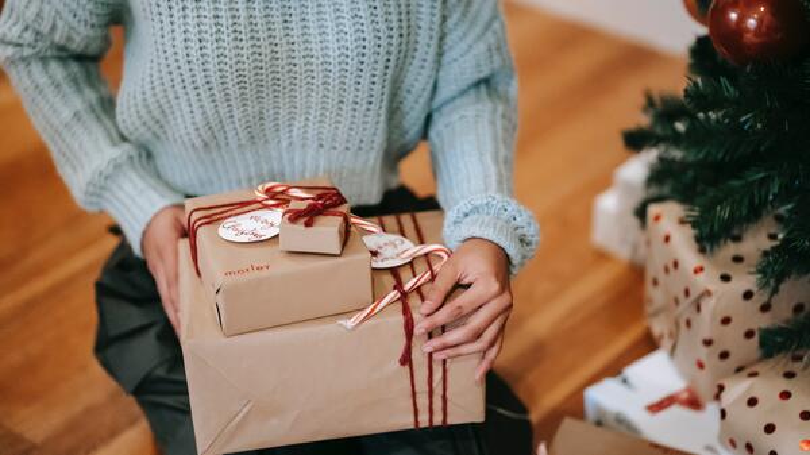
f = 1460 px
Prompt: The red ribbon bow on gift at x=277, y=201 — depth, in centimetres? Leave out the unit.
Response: 146.9

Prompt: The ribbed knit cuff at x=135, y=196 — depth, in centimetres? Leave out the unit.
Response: 161.6

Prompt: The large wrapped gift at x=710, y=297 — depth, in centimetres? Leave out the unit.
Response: 183.3

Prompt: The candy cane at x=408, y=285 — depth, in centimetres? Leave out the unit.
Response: 145.7

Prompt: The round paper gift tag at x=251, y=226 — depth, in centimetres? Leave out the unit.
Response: 143.5

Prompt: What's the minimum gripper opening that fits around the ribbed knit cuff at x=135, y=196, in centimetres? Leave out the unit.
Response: 9.6

